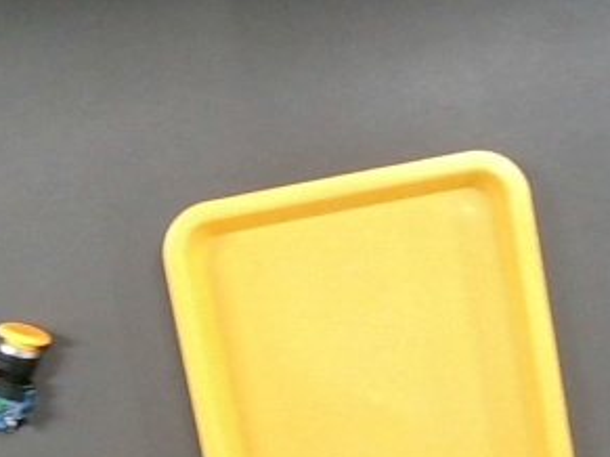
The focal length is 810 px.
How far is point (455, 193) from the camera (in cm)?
60.7
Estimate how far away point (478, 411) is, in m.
0.62
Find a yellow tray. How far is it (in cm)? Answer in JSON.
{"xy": [365, 386], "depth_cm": 62.2}
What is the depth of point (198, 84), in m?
0.61
